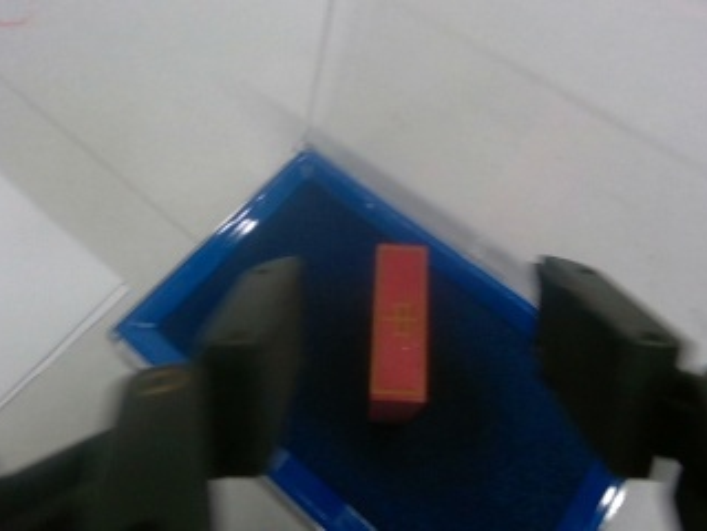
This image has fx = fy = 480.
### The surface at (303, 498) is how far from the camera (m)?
0.120 meters

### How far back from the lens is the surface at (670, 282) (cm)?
15.7 centimeters

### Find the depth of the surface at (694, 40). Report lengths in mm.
204 millimeters

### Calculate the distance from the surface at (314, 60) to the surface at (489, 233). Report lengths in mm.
104 millimeters

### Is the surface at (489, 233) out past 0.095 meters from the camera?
yep

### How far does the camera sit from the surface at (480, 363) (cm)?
13.3 centimeters

